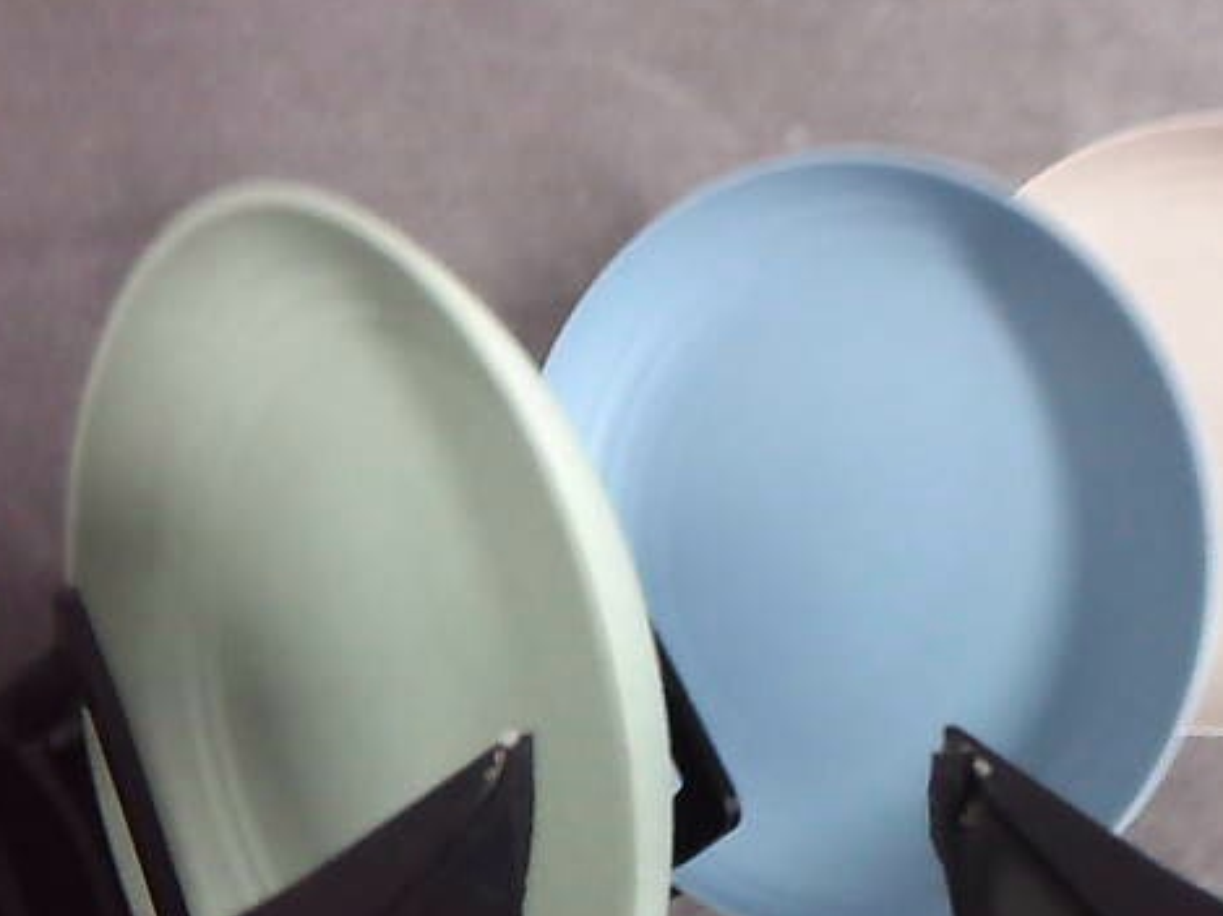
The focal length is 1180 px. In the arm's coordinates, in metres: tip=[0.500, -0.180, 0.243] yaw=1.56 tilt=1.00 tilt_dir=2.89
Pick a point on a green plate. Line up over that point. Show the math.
Green plate: pixel (324, 611)
Spot straight below the gripper: (621, 902)
Error right in the image: about -0.052 m
Error up in the image: about 0.077 m
Image right, in the arm's axes = (cos(yaw), sin(yaw)) = (cos(1.56), sin(1.56)) = (0.011, 1.000)
Image up, in the arm's axes = (-sin(yaw), cos(yaw)) = (-1.000, 0.011)
Move = error right * image right + error up * image up = -0.052 * (0.011, 1.000) + 0.077 * (-1.000, 0.011) = (-0.078, -0.051) m
New position = tip + move = (0.500, -0.180) + (-0.078, -0.051) = (0.422, -0.231) m
Distance to move = sqrt((-0.078)^2 + (-0.051)^2) = 0.093 m
Lined up before the move (within 0.02 m)? 0.093 >= 0.02, so no
